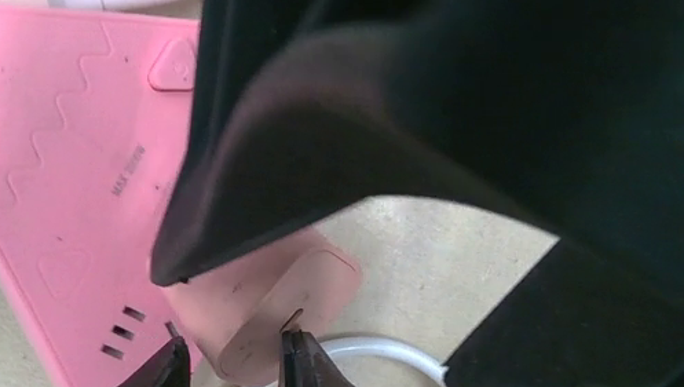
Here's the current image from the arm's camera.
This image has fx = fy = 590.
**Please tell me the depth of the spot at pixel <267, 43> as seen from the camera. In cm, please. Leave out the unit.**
9.5

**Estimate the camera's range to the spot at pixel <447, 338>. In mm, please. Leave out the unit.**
243

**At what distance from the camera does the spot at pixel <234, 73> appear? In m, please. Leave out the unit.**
0.096

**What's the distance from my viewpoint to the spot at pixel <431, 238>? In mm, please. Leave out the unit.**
245

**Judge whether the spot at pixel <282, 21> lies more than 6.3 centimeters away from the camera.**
Yes

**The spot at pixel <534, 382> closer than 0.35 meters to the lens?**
Yes

